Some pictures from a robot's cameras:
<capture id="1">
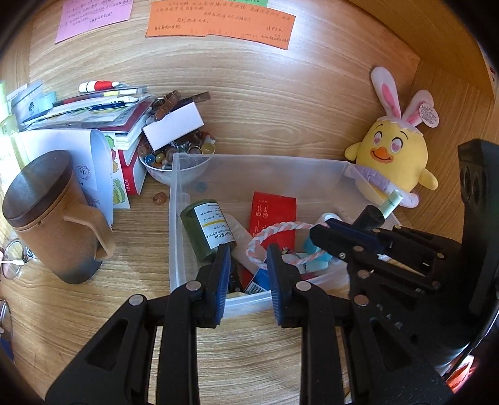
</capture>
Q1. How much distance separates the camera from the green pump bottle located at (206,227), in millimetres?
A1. about 167 mm

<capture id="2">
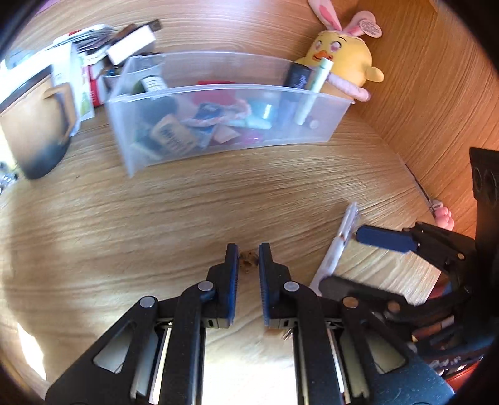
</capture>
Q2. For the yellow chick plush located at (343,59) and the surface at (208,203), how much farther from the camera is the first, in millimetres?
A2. about 95 mm

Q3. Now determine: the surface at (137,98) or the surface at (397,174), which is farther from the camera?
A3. the surface at (397,174)

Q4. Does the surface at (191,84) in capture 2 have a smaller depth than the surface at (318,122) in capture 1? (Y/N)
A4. Y

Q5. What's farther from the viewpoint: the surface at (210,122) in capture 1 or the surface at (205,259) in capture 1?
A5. the surface at (210,122) in capture 1

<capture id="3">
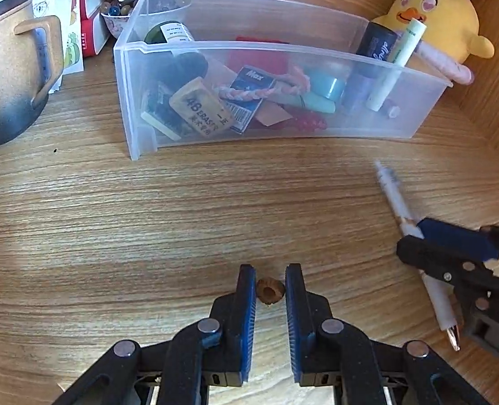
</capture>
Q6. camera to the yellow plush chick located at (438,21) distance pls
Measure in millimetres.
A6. about 234 mm

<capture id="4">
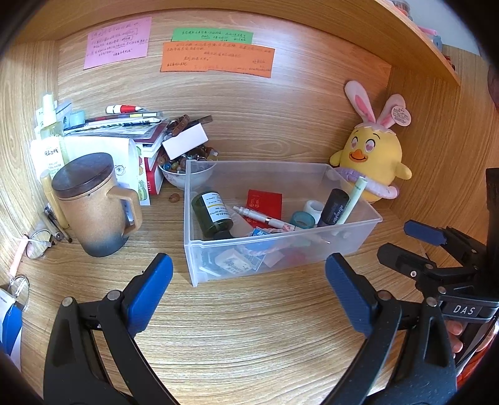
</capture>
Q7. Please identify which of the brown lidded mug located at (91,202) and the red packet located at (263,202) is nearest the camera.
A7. the brown lidded mug

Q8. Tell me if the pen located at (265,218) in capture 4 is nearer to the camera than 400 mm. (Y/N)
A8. Y

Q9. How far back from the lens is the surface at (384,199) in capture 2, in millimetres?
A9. about 205 mm

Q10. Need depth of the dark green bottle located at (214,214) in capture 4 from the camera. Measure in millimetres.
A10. about 231 mm

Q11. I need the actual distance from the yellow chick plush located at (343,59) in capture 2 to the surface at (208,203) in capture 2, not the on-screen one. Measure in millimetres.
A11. about 346 mm

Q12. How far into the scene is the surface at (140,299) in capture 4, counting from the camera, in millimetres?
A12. about 67 mm

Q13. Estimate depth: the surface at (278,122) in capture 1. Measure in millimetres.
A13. about 313 mm

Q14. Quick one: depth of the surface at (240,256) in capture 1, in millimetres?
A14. about 191 mm

